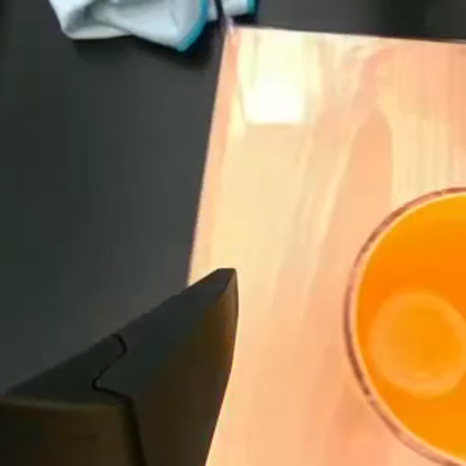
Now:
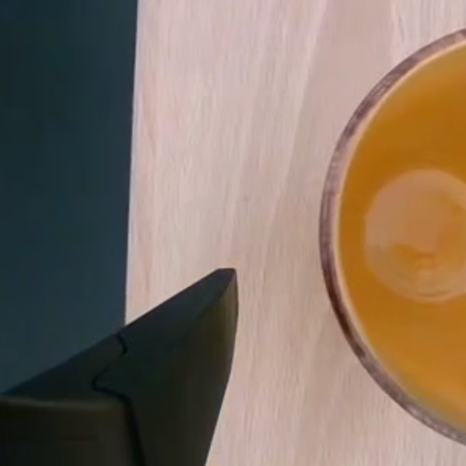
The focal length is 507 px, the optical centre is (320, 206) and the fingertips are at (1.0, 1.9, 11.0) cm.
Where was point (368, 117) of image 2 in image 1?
[376, 242]
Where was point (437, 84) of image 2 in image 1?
[421, 227]
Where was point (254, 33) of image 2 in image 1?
[291, 181]
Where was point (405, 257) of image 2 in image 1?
[406, 360]
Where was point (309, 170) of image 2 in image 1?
[329, 284]
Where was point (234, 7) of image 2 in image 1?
[277, 162]
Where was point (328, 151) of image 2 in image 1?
[346, 266]
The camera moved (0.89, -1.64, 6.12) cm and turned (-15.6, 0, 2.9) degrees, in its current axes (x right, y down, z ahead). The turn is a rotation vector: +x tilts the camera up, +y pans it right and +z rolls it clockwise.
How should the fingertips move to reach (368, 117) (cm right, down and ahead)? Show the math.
In image 1: (376, 242)
Lens distortion: small, but the shift is too small to rely on once the turn is undone
Estimated depth ≈ 10.3 cm
Right of the camera = (x - centre x) · depth / focal length = (368 - 320) · 10.3 / 507 = 1.0 cm
Down from the camera = (y - centre y) · depth / focal length = (117 - 206) · 10.3 / 507 = -1.8 cm
From the fingertips = (right, down, depth) - fingertips = (1.0, -1.8, 10.3) - (1.0, 1.9, 11.0) = (0.0, -3.7, -0.7) cm
Between the fingers? no
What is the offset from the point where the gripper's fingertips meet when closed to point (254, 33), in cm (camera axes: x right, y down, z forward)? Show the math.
In image 1: (291, 181)
Lens distortion: small
Corrected for the turn = (291, 181) rotated by (15.6, 0, -2.9) degrees = (285, 39)
Shift in x = 285 - 254 = 31 px
Pixels from centre = 285 - 320 = -35 px
Depth = (focal length · move right - pixels from centre · move ahead) / shift = (507 · 0.89 - (-35) · 6.12) / 31 = (451.23 - (-214.2)) / 31 = 665.43 / 31 = 21.5 cm
Right of the camera = (x - centre x) · depth / focal length = (254 - 320) · 21.5 / 507 = -2.8 cm
Down from the camera = (y - centre y) · depth / focal length = (33 - 206) · 21.5 / 507 = -7.3 cm
From the fingertips = (right, down, depth) - fingertips = (-2.8, -7.3, 21.5) - (1.0, 1.9, 11.0) = (-3.8, -9.2, 10.5) cm
Between the fingers? no
